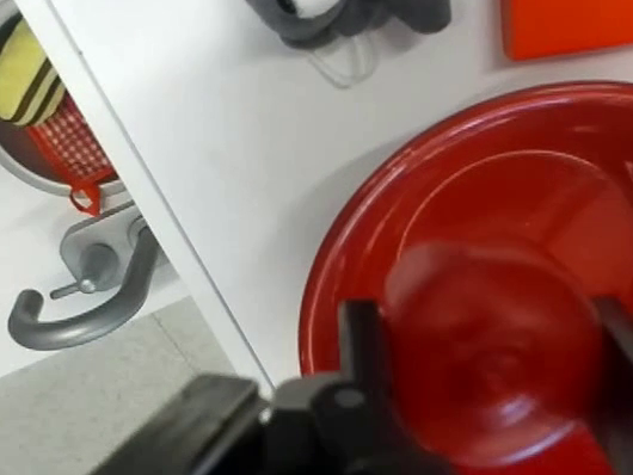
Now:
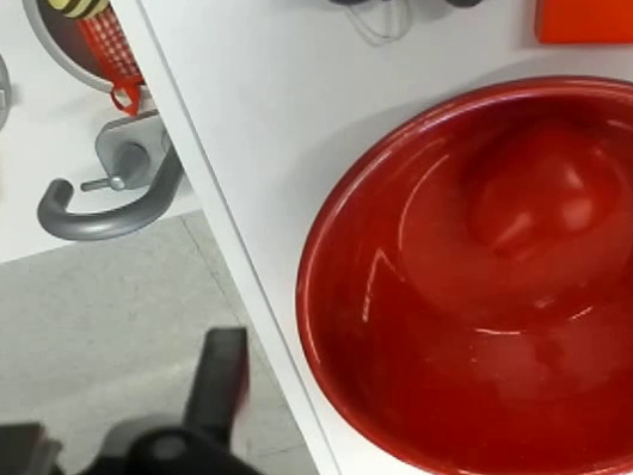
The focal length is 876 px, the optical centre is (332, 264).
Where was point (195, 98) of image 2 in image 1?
[163, 168]
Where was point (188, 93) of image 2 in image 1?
[154, 165]
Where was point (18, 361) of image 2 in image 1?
out of view
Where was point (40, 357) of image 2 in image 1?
out of view
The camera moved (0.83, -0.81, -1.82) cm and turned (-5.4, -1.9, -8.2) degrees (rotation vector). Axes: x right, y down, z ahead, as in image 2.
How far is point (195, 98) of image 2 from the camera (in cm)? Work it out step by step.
In image 1: (163, 168)
Lens distortion: small
With the camera's turn undone = (163, 168) rotated by (5.4, 1.9, 8.2) degrees = (212, 63)
Parallax in y = 63 − 98 = -35 px
Pixels from centre = 63 − 264 = -201 px
Depth = (focal length × move down − pixels from centre × move ahead) / parallax = (876 × (-0.81) − (-201) × (-1.82)) / (-35) = (-709.56 − 365.82) / (-35) = -1075.38 / (-35) = 30.7 cm
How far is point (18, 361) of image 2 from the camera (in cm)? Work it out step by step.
In image 1: out of view, so can't triangulate
Estimated depth ≈ 145.0 cm
